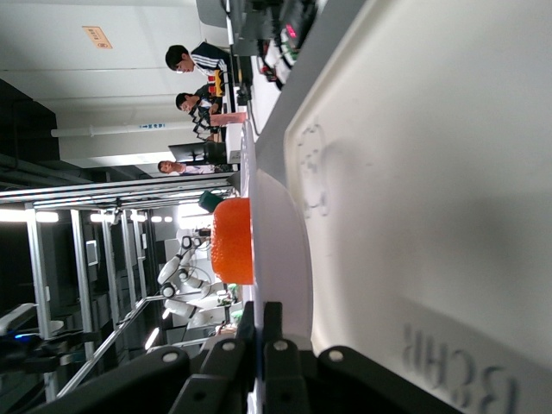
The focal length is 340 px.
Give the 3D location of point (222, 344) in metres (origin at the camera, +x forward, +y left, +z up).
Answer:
(0.121, 0.021, -0.050)

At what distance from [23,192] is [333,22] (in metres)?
1.466

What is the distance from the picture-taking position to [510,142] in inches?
4.66

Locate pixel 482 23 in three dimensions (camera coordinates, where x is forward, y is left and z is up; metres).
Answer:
(0.124, -0.076, 0.069)

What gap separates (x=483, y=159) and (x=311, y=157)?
233mm

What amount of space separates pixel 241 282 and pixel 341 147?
0.445 ft

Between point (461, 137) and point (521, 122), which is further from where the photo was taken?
point (461, 137)

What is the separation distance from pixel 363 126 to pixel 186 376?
186 mm

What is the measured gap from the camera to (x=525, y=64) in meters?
0.109

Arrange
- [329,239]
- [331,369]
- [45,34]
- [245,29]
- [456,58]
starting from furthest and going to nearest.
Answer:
[45,34] → [245,29] → [329,239] → [456,58] → [331,369]

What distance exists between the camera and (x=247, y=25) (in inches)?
18.26

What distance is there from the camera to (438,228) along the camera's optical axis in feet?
0.531

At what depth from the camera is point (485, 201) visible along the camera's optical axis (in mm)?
132

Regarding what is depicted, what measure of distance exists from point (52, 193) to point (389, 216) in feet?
4.859

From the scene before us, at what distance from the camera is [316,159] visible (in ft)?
1.115

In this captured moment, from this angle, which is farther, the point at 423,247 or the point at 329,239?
the point at 329,239

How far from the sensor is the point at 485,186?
13.1 centimetres

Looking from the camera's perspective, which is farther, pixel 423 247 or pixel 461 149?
pixel 423 247

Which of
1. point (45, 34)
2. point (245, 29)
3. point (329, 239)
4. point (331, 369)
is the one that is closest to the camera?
point (331, 369)

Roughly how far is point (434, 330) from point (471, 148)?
0.096 meters

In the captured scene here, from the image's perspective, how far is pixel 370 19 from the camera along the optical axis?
0.622 ft

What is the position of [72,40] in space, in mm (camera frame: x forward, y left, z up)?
(3403, 2131, 1731)

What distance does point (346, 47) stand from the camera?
0.723ft
